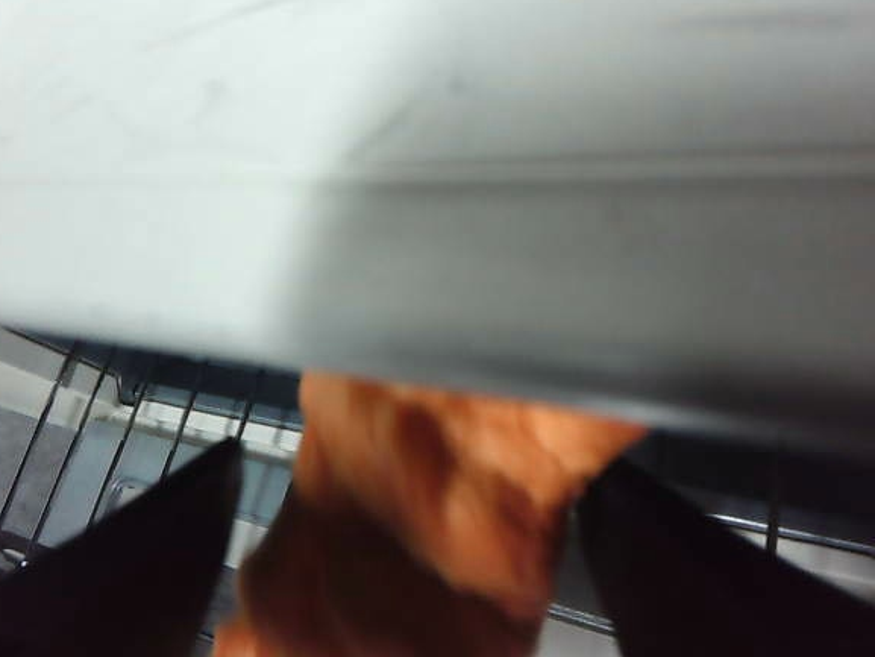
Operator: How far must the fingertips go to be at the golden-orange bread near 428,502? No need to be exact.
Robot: about 3 cm
